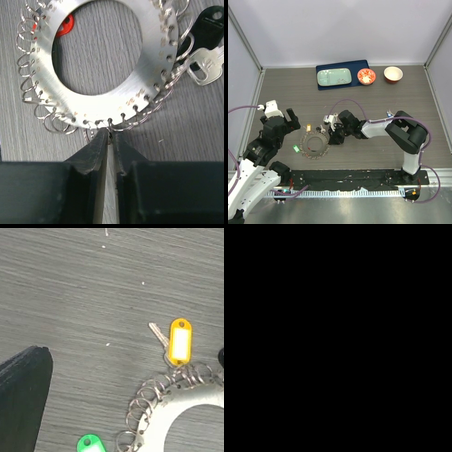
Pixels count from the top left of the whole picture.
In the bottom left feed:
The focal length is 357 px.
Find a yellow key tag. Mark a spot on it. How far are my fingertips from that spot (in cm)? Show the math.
Where the fingertips would meet: pixel (149, 356), depth ≈ 14.9 cm
Yellow key tag: pixel (180, 340), depth ≈ 35.3 cm
Forward = object depth − fingertip depth = 35.3 − 14.9 = 20.4 cm
Right of the fingertips ≈ 2.5 cm
Down from the fingertips ≈ 1.0 cm
Straight-line distance = √(forward² + right² + down²) = √(20.4² + 2.5² + 1.0²) = 20.6 cm
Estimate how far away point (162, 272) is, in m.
0.372
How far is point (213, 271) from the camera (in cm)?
38.4
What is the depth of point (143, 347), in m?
0.349
